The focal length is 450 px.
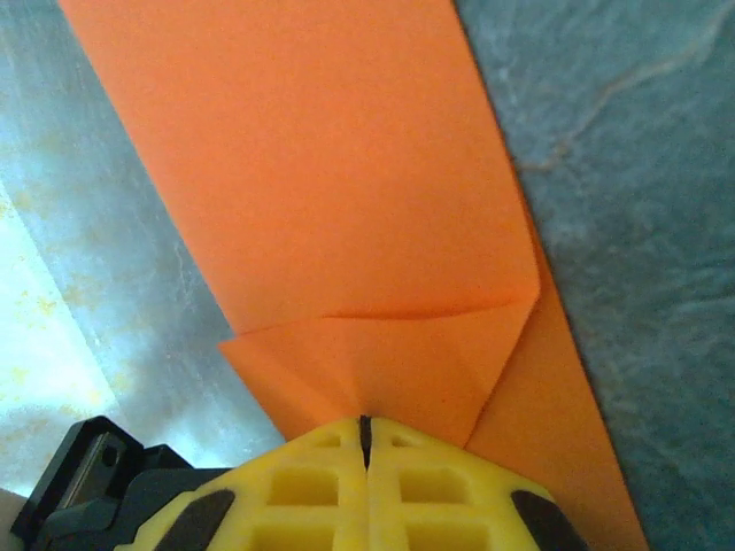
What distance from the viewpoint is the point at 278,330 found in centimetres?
10.9

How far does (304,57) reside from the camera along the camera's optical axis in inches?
2.55

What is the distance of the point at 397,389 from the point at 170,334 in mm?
154

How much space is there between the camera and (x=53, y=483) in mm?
125

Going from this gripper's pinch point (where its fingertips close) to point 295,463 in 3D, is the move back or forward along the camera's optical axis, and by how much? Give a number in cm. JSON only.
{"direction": "back", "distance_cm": 2.2}

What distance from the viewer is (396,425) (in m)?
0.085

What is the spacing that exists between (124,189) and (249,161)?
9.9 cm

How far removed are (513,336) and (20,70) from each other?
0.854 ft

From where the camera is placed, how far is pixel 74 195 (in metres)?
0.238

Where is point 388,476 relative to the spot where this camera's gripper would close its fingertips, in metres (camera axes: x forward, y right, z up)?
(-0.026, 0.002, 0.004)

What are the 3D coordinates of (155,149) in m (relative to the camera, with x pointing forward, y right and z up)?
(0.120, -0.058, 0.033)

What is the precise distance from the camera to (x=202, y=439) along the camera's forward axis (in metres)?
0.247

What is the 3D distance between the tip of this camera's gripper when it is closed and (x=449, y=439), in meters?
0.022

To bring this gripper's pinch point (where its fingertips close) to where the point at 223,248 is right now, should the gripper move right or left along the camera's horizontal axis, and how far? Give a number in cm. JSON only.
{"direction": "left", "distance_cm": 3.8}

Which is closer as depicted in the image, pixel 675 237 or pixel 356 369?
pixel 675 237

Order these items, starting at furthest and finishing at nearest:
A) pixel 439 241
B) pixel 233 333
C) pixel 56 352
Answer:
pixel 56 352
pixel 233 333
pixel 439 241

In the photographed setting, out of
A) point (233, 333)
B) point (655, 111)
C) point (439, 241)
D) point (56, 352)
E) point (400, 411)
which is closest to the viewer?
point (655, 111)

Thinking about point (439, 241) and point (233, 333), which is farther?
point (233, 333)

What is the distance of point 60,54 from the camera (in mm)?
153

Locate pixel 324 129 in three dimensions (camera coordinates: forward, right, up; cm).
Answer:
(6.8, -0.7, 2.2)

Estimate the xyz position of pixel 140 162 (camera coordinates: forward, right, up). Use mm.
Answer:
(136, -71, 33)

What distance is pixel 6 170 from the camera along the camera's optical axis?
0.444m

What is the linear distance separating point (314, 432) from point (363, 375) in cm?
1.4

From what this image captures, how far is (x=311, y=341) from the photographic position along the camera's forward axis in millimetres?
98

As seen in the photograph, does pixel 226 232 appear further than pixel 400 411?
Yes

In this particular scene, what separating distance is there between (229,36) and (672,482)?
0.090m

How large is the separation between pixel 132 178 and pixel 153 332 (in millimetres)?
106
